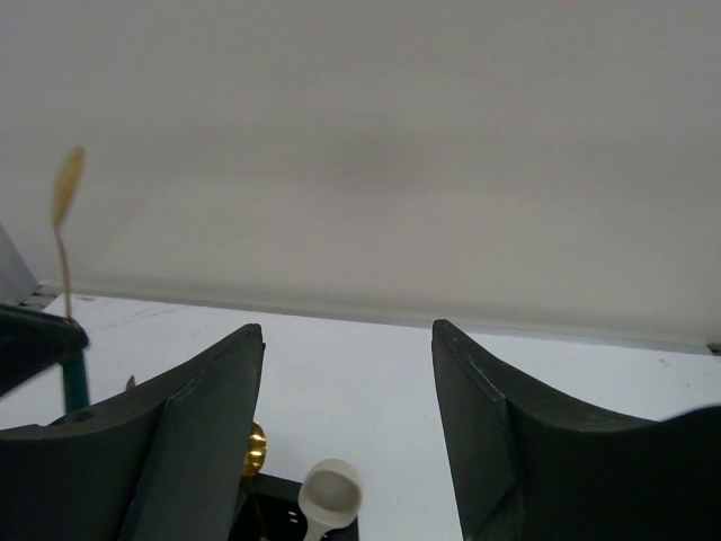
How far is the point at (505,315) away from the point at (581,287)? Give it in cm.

roughly 11.7 cm

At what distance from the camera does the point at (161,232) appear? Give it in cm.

roughly 70.5 cm

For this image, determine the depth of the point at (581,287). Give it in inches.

roughly 25.2 in

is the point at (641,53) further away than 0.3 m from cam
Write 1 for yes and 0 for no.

1

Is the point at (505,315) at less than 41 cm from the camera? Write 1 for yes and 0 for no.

0

